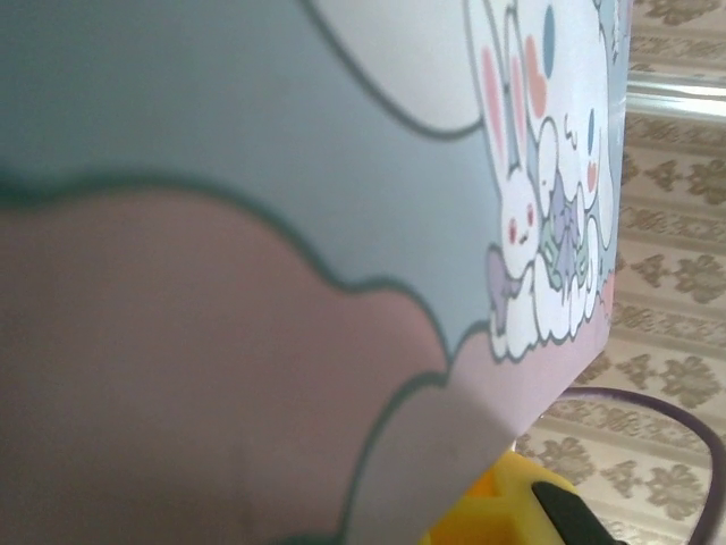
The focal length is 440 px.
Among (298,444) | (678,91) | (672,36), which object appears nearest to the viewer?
(298,444)

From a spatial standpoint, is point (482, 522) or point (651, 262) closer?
point (482, 522)

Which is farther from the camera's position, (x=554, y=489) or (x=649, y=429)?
(x=649, y=429)

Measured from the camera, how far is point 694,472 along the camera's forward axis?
560 millimetres

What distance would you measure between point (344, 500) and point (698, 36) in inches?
28.56

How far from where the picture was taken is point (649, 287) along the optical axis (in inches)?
23.94

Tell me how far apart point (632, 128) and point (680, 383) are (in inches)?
14.51

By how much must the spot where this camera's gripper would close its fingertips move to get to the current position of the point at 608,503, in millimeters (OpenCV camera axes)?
(313, 266, 476)

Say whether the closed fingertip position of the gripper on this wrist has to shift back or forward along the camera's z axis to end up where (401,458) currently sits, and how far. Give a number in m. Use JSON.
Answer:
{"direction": "back", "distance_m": 0.038}

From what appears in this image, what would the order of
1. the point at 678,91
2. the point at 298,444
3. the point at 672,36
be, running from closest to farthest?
the point at 298,444 → the point at 672,36 → the point at 678,91

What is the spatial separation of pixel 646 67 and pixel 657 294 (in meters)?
0.320

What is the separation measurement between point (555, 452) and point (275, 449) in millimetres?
647

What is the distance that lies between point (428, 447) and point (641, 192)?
2.318 ft

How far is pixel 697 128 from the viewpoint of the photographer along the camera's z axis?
0.637m

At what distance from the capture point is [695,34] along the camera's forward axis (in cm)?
54.7

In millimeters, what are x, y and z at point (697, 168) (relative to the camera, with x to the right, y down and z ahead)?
(473, -150, 627)

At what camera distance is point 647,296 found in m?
0.607

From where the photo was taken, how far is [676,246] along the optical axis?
61.2 centimetres

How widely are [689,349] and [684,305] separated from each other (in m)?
0.058

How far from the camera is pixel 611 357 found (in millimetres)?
600

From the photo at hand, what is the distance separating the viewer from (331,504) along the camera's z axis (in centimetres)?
4.8

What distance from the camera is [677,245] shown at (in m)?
0.612

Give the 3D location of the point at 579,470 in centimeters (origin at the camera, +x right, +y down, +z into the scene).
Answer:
(28.2, 26.2, 58.2)

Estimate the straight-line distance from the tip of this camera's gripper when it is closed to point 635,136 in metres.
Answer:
0.723

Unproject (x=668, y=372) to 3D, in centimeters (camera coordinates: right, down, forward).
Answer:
(40.4, 13.3, 58.5)

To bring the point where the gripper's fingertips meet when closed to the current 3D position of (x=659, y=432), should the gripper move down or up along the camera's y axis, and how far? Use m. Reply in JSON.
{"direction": "down", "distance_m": 0.174}

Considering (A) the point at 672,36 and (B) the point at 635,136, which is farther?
(B) the point at 635,136
